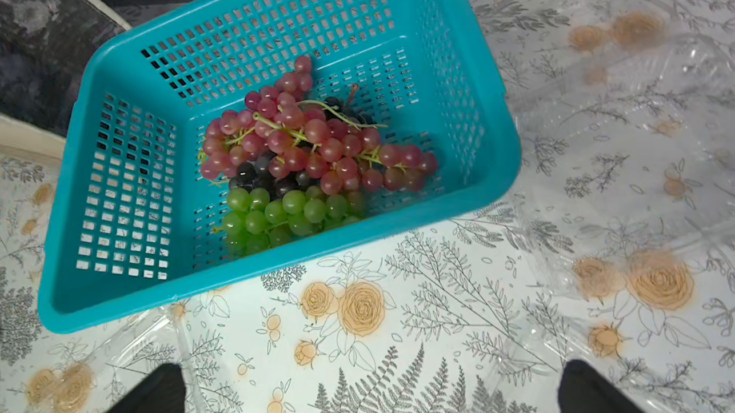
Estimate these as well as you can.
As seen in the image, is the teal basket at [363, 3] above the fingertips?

Yes.

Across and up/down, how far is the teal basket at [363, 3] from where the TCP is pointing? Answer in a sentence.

Move 0.006 meters left and 0.051 meters up.

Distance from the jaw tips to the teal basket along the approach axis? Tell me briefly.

Estimated 0.349 meters.

